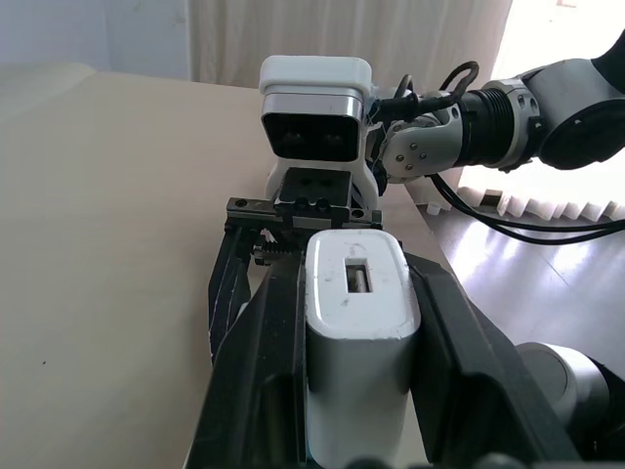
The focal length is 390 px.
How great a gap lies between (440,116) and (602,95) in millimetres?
104

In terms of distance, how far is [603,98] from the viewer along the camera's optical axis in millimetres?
253

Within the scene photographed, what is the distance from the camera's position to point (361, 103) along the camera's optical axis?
0.523ft

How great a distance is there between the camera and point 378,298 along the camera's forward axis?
0.076m

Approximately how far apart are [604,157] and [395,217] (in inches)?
6.23

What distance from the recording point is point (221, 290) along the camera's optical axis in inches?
6.57

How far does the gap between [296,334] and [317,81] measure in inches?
4.63

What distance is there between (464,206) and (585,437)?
215 millimetres

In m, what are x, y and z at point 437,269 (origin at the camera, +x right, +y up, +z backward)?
(0.027, -0.008, -0.084)

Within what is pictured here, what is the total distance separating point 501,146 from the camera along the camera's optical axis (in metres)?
0.284

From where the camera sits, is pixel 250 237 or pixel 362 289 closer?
pixel 362 289

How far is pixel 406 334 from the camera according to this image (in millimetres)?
69

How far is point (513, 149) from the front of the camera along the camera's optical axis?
0.284 metres

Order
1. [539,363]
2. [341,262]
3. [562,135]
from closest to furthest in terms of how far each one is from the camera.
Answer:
[341,262], [562,135], [539,363]

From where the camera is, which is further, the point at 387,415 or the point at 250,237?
the point at 250,237

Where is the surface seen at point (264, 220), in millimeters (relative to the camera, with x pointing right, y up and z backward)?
(-23, 6, -185)

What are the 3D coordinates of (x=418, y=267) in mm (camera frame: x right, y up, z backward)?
(23, -7, -86)

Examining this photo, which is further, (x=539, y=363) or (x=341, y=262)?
(x=539, y=363)

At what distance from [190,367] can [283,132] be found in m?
0.117

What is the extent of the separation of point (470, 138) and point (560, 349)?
213 mm

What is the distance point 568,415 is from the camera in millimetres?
311

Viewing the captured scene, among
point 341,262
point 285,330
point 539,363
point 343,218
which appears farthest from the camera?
point 539,363

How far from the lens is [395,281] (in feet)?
0.261
